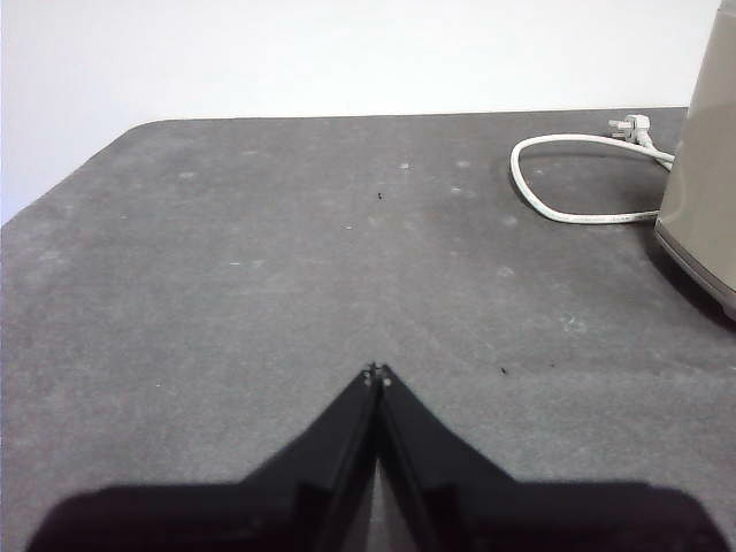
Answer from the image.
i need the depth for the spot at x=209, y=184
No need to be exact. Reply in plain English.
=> 0.55 meters.
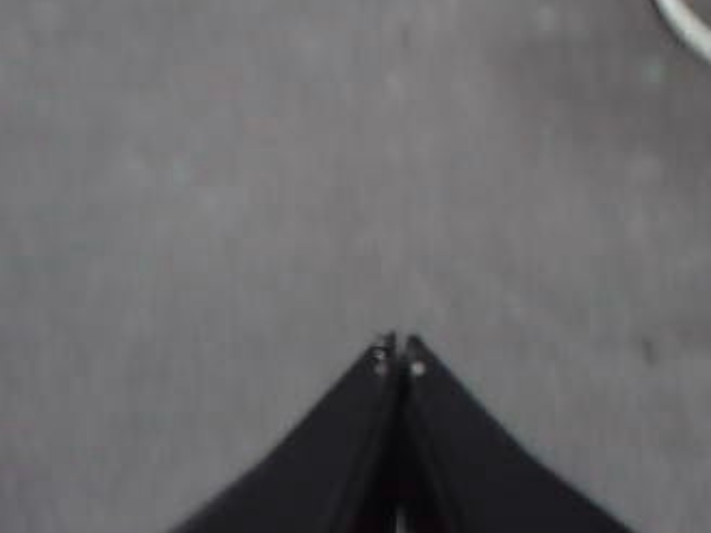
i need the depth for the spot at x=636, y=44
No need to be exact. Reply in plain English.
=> 0.48 meters.
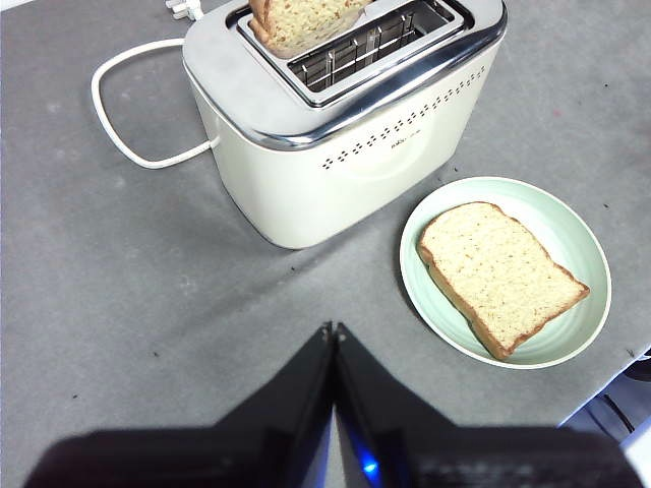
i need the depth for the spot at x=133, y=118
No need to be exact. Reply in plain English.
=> 0.55 meters.
